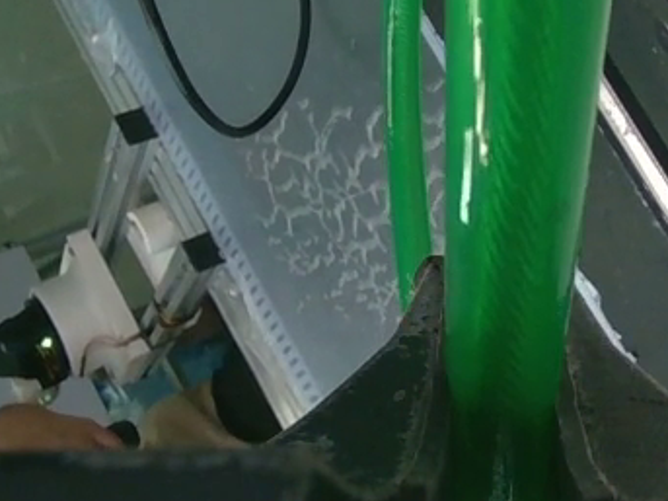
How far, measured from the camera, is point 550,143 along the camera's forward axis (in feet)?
0.210

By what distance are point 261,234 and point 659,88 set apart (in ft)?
1.295

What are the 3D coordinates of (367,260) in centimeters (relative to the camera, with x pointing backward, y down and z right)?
(-52.2, 0.6, 2.2)

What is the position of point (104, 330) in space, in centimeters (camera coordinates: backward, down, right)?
(-95.4, 8.1, -23.2)

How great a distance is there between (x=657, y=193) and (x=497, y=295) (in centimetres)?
25.9

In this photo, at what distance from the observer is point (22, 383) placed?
0.980m

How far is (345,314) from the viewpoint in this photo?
0.577 metres

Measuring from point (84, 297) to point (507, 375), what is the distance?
3.008 ft

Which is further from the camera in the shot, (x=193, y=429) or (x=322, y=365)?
(x=193, y=429)

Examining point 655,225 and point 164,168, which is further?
point 164,168

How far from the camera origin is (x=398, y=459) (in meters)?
0.073

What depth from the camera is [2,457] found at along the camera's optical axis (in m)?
0.039

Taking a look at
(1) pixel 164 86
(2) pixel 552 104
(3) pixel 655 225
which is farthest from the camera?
(1) pixel 164 86

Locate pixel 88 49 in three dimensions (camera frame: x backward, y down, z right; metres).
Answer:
(-0.819, -0.185, -0.219)

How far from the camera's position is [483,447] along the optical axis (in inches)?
3.34

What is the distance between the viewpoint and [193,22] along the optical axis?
598 millimetres

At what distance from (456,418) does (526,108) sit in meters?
0.044

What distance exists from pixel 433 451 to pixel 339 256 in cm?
47.3

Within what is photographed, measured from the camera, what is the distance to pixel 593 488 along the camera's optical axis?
62 millimetres

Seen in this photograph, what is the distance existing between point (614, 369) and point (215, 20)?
0.514m

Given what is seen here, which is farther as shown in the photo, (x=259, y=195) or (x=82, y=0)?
(x=82, y=0)

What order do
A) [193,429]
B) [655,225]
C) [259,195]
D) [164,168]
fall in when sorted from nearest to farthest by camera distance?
[655,225]
[259,195]
[164,168]
[193,429]

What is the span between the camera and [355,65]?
44.7cm
